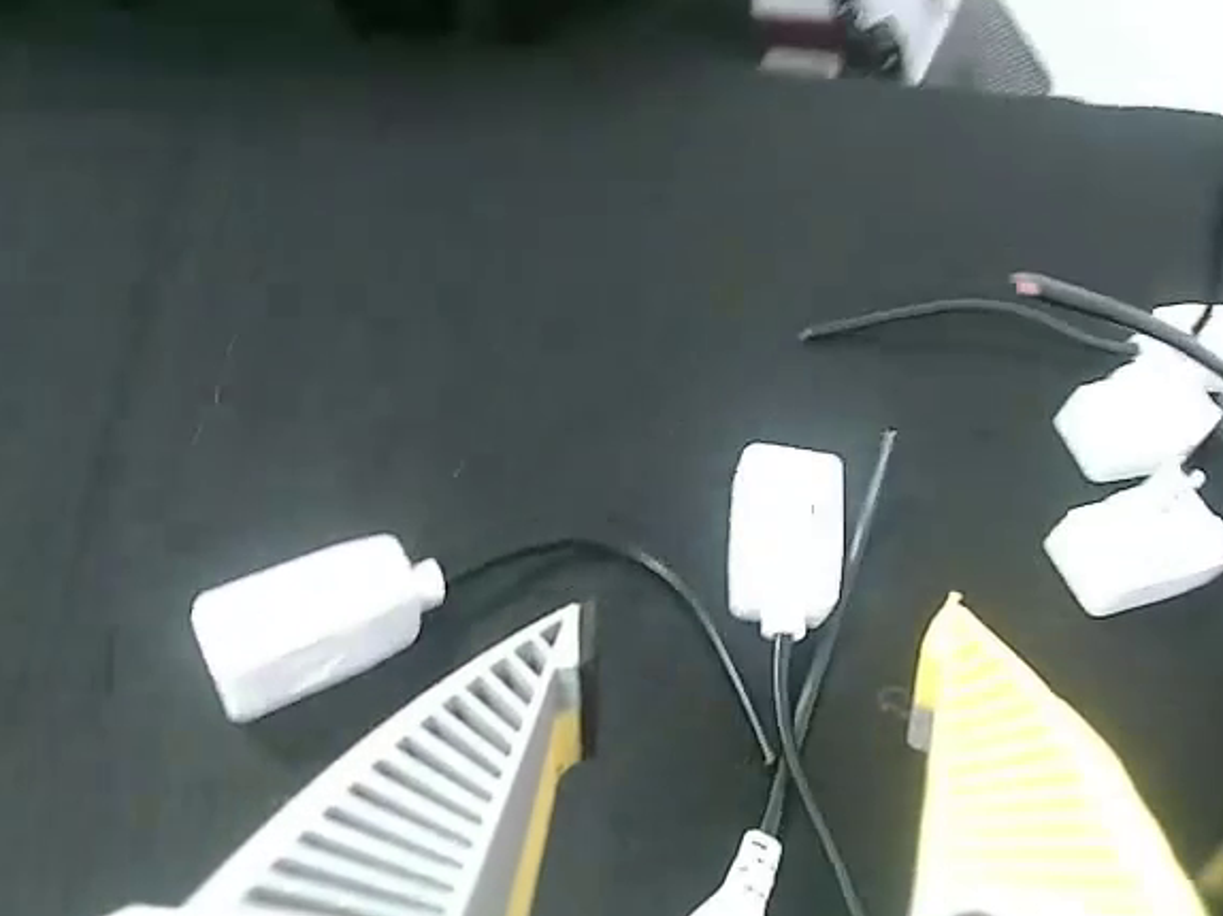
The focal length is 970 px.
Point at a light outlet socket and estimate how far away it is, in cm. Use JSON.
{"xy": [787, 537], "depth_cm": 27.2}
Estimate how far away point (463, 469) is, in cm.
29.4
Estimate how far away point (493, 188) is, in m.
0.37
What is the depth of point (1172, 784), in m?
0.26
